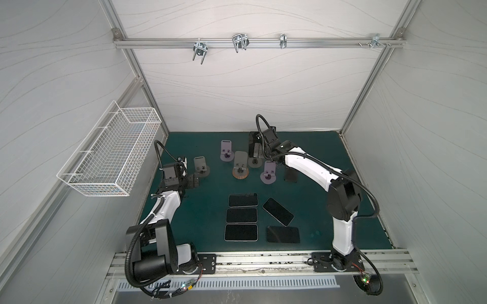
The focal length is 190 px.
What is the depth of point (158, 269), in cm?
41.5
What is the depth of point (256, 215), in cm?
87.2
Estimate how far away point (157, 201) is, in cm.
56.2
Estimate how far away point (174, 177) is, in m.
0.691
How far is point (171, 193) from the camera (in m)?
0.608
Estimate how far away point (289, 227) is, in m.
0.850
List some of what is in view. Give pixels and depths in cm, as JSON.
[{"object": "white-edged phone", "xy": [244, 232], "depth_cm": 83.3}, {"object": "back left phone", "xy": [253, 200], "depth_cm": 91.9}, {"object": "silver-edged phone", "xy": [271, 206], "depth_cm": 91.0}, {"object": "pink-edged phone", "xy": [249, 215], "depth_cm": 89.1}, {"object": "black phone", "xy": [275, 234], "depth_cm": 104.9}, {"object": "white wire basket", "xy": [114, 146], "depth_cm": 74.1}]
